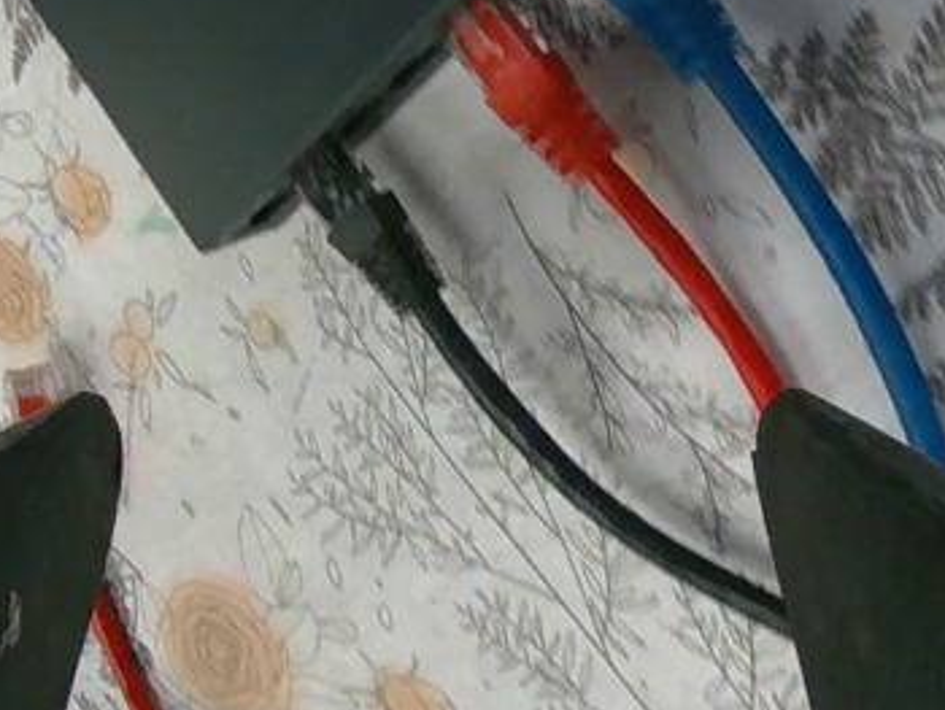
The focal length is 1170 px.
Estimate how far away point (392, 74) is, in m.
0.201
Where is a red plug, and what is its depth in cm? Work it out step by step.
Location: (538, 103)
Edge pixels: (460, 15), (601, 164)
Size in the image = √((601 - 460)² + (164 - 15)²) = 205 px
True size ≈ 3.5 cm
Distance = focal length × true size / size in the image = 1170 × 3.5 / 205 = 20.0 cm
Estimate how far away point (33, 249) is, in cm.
28.8
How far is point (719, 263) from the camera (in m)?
0.204
